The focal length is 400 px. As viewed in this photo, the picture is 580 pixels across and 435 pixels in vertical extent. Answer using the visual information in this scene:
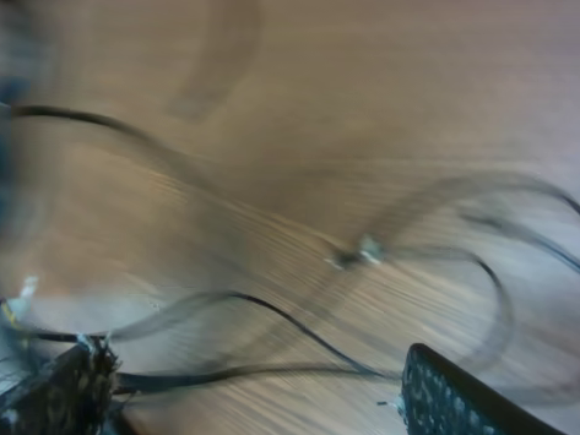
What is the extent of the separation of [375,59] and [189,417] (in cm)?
47.8

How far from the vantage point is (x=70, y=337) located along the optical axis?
0.71m

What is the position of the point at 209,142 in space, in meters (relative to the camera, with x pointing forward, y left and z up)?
(0.550, 0.114, 0.104)

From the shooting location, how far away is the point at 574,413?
283mm

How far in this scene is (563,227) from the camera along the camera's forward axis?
301 mm

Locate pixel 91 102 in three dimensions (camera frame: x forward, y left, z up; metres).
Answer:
(0.792, 0.411, 0.238)

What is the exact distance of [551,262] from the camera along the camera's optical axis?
11.89 inches

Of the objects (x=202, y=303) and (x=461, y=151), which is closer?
(x=461, y=151)

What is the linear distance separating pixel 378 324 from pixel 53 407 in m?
0.34

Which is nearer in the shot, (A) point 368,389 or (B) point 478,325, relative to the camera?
(B) point 478,325

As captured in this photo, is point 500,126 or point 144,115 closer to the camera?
point 500,126

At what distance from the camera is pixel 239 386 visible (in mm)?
458

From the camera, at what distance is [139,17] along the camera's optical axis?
2.371 ft

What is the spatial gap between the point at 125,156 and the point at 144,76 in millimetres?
144

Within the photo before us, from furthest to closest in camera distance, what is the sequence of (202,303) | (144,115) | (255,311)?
1. (144,115)
2. (202,303)
3. (255,311)

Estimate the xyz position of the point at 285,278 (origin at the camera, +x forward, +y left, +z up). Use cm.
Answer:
(44.1, 0.6, -6.8)

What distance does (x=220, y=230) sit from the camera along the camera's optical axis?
512mm

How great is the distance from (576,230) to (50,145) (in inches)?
35.97

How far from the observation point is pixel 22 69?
29.42 inches

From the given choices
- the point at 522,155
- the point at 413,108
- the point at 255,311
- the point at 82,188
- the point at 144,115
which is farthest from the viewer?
the point at 82,188

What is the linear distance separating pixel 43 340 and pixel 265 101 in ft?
2.23

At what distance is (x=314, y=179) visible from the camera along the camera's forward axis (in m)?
0.44

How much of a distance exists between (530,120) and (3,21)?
0.87 m
